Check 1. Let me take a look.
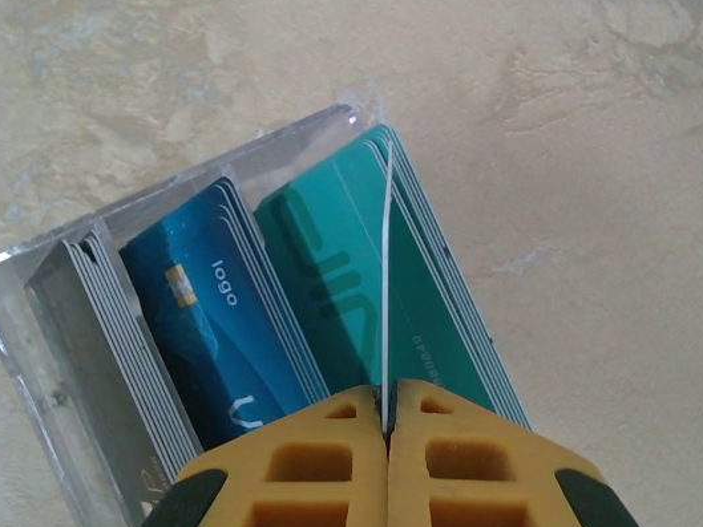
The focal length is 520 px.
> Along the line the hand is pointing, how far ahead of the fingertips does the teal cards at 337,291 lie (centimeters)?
3.6 cm
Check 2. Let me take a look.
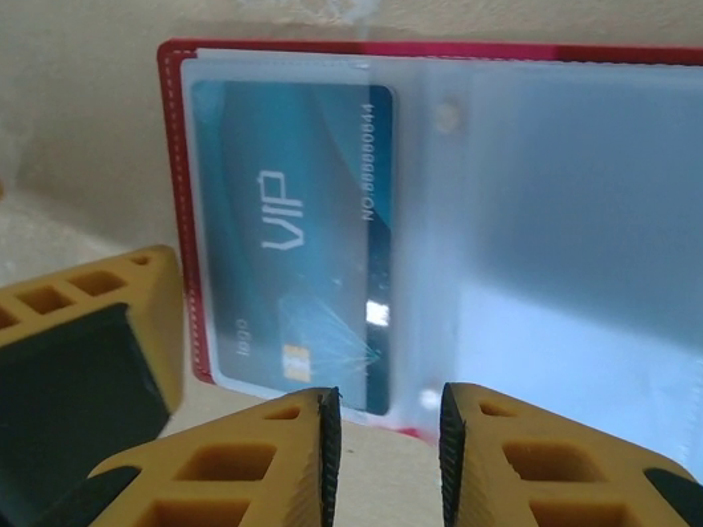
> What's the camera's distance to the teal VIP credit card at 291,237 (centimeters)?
13.5 cm
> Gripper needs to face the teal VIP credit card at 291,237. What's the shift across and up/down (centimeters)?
2.6 cm to the left and 0.8 cm up
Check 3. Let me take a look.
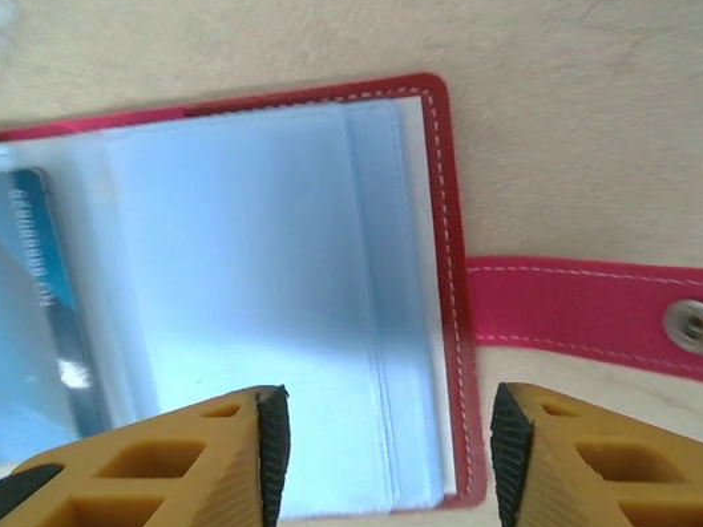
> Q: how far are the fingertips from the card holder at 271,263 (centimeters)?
4.4 cm
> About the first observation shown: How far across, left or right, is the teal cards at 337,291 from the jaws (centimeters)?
1.3 cm to the left
